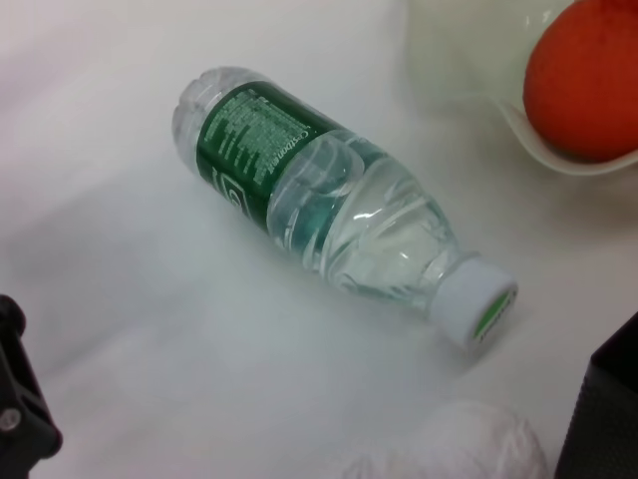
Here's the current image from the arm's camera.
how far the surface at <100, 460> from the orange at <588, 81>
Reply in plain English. In the real scene, the surface at <100, 460> and the orange at <588, 81> are separated by 25.2 cm, point to point.
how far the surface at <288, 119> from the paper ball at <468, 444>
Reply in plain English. In the real scene, the surface at <288, 119> and the paper ball at <468, 444> are separated by 14.8 cm, point to point.
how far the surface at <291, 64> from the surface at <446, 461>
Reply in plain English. In the real scene, the surface at <291, 64> and the surface at <446, 461> are separated by 24.7 cm, point to point.
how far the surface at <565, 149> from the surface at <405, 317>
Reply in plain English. In the real scene, the surface at <565, 149> and the surface at <405, 317> are separated by 9.9 cm, point to point.
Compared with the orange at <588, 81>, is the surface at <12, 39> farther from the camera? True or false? True.
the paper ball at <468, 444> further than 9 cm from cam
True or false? True.
